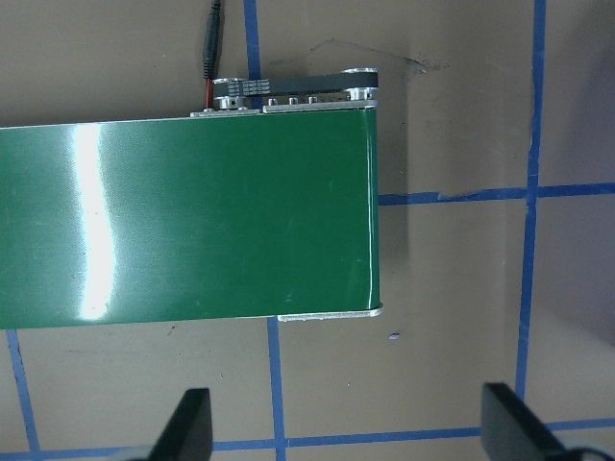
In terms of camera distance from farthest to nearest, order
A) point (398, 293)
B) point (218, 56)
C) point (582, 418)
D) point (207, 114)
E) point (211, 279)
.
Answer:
point (582, 418) → point (398, 293) → point (218, 56) → point (211, 279) → point (207, 114)

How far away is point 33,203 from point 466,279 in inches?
14.20

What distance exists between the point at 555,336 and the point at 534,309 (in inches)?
1.42

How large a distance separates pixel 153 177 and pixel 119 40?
0.421ft

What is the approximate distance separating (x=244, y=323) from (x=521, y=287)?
0.847ft

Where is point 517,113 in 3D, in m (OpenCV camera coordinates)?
(0.174, -0.097, 0.377)

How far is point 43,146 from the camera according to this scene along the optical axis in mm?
315

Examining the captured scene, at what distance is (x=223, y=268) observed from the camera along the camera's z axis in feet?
1.088

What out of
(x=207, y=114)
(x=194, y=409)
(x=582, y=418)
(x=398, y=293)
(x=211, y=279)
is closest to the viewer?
(x=194, y=409)

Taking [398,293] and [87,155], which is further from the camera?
[398,293]

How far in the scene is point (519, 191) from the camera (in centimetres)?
39.1

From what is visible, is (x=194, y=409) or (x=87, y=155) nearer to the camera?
(x=194, y=409)

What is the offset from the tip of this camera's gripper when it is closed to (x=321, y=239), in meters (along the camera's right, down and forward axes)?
(-0.005, -0.051, 0.170)

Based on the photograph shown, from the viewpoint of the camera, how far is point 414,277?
406mm

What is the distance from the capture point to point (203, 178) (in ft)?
1.052

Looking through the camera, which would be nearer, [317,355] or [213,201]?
[213,201]

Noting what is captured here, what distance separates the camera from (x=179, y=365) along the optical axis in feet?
1.375

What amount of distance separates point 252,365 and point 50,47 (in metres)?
0.324

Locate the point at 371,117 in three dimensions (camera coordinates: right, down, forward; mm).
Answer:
(41, -77, 313)

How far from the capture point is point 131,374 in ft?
1.379

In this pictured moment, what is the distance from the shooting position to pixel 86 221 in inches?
12.82

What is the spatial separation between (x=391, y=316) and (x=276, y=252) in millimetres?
145

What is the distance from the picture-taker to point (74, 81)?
14.35 inches

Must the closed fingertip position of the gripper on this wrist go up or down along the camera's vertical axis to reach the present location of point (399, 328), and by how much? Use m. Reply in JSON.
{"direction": "down", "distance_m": 0.035}

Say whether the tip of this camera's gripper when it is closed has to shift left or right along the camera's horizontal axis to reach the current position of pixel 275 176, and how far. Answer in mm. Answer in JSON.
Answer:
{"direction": "left", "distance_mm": 38}

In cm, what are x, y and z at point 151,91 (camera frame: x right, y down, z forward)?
(-13.4, -11.3, 36.7)

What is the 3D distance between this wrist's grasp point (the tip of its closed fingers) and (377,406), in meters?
0.300
